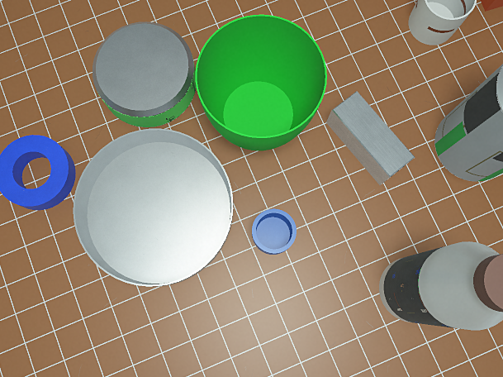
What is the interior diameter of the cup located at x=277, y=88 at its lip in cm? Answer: 9.3
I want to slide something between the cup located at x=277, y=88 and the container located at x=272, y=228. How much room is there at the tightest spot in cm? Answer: 4.8
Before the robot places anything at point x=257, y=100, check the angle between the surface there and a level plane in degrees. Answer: 0
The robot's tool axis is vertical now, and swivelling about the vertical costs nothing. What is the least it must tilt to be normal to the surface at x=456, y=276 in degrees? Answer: 68
